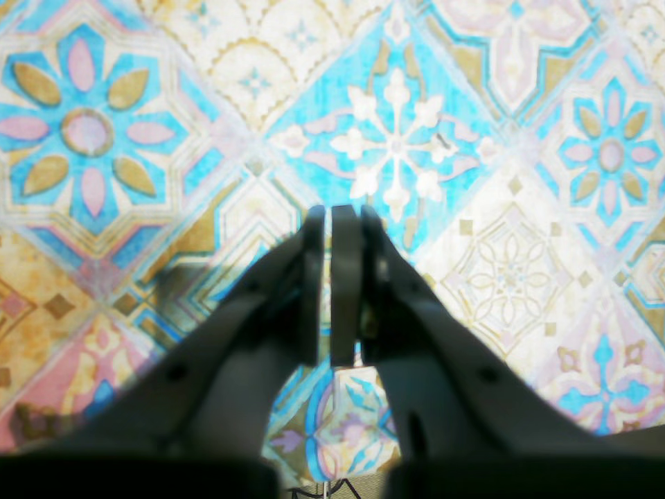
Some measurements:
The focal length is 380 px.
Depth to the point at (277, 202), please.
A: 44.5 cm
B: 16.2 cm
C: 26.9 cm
B
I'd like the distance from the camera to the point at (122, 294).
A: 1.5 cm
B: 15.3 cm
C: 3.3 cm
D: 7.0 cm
B
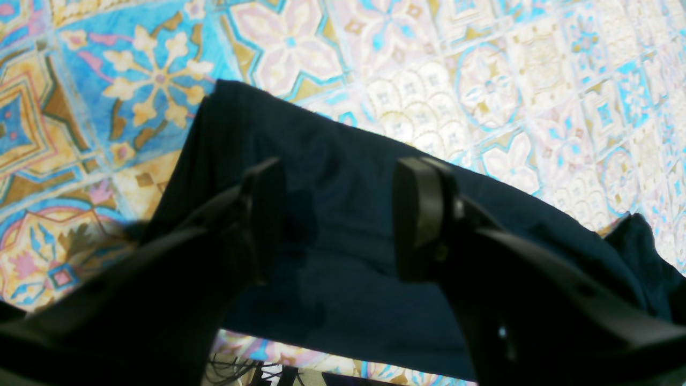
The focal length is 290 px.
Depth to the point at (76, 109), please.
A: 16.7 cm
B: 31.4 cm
A
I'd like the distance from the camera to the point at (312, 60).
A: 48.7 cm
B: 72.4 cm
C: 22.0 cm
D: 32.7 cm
C
